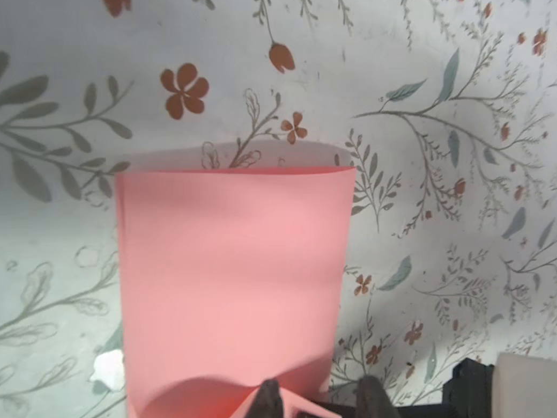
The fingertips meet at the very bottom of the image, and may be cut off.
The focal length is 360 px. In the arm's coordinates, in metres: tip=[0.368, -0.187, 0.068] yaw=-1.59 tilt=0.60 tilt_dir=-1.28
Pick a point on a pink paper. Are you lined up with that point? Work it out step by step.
Pink paper: pixel (231, 241)
Where the gripper would land if lowered vertically: (230, 283)
Error right in the image ≈ 0.002 m
Error up in the image ≈ 0.018 m
Image right, in the arm's axes = (cos(yaw), sin(yaw)) = (cos(-1.59), sin(-1.59)) = (-0.019, -1.000)
Image up, in the arm's axes = (-sin(yaw), cos(yaw)) = (1.000, -0.019)
Move = error right * image right + error up * image up = 0.002 * (-0.019, -1.000) + 0.018 * (1.000, -0.019) = (0.018, -0.002) m
Goal = tip + move = (0.368, -0.187) + (0.018, -0.002) = (0.386, -0.189) m
Length of the move = sqrt(0.018^2 + (-0.002)^2) = 0.018 m
Lined up (within 0.02 m)? 0.018 < 0.02, so yes
